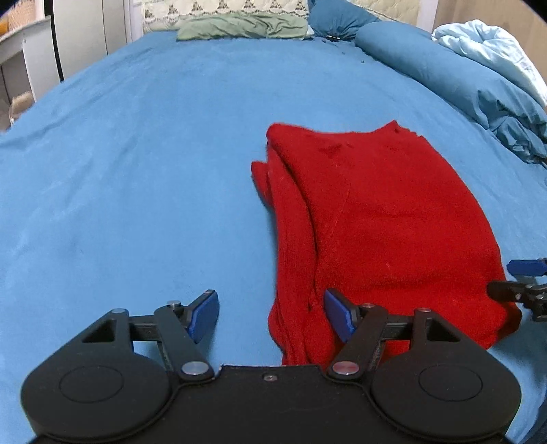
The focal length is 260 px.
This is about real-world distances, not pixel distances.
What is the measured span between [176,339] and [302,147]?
0.169 metres

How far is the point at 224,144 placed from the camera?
241 millimetres

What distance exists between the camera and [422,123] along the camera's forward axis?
0.347 metres

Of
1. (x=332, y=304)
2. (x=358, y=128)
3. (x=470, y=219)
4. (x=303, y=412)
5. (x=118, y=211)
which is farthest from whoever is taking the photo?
(x=358, y=128)

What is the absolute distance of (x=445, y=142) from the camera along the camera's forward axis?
31.2cm

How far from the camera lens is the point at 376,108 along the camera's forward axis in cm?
35.3

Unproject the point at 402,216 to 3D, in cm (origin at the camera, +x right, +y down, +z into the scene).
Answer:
(9.0, -1.1, 15.2)

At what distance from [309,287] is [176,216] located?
0.358 ft

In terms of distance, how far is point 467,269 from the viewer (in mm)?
123

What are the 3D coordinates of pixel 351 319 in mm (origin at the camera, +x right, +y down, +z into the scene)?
(34, 36, 94)

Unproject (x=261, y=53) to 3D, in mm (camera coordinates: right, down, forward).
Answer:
(-24, -514, 578)

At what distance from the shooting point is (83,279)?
0.445 ft

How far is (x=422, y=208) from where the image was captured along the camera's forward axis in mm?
154

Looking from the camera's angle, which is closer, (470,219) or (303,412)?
(303,412)

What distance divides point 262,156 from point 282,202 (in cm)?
8.7

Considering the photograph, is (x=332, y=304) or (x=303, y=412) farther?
(x=332, y=304)

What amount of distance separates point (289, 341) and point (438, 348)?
3.02 inches

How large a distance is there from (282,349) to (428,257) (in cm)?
10.4

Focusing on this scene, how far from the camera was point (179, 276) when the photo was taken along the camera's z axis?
0.481 ft

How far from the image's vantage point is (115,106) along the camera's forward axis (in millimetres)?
326

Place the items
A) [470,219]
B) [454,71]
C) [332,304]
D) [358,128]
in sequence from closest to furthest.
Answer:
1. [332,304]
2. [470,219]
3. [358,128]
4. [454,71]

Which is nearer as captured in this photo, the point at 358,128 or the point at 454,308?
the point at 454,308
